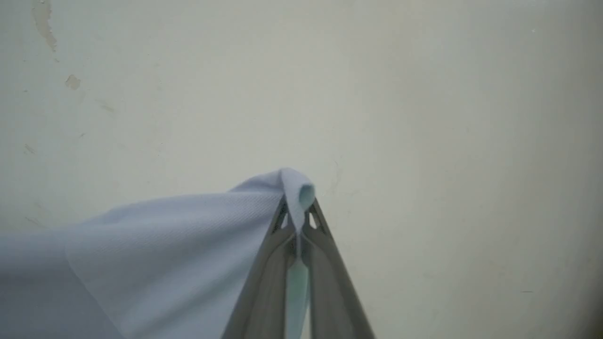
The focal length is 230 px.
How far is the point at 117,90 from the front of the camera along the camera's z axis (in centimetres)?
28.0

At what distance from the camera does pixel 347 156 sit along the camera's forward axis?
34.7cm

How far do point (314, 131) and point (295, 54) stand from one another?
0.365ft

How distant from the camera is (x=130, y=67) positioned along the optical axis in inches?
11.13

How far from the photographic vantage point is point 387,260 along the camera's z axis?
1.237 feet

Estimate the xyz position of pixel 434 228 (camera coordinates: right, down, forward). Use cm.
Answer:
(22.4, 9.9, 38.7)

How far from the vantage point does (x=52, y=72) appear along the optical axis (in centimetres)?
26.8

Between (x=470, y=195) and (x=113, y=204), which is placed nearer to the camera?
(x=113, y=204)

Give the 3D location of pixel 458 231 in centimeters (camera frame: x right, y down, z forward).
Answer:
(27.3, 10.8, 39.8)

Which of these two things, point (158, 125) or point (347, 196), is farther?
point (347, 196)

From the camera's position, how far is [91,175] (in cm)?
28.2

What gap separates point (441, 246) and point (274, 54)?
407mm

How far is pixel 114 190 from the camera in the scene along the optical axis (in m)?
0.292

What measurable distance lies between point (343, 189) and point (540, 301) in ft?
1.740

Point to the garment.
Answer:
[179, 254]

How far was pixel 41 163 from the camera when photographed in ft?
0.870

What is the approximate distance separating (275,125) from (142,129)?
168 millimetres
